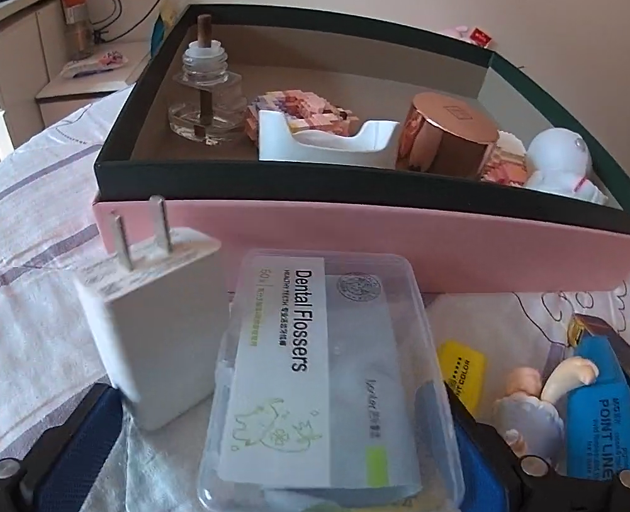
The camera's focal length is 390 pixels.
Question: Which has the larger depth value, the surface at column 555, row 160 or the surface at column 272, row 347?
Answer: the surface at column 555, row 160

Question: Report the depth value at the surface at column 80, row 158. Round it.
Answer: 19 centimetres

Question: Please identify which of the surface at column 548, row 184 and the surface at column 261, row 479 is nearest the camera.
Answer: the surface at column 261, row 479

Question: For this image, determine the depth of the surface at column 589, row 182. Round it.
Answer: 17 centimetres

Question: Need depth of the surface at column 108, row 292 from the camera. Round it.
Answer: 8 centimetres

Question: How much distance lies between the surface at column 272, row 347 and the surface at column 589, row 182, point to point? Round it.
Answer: 19 centimetres

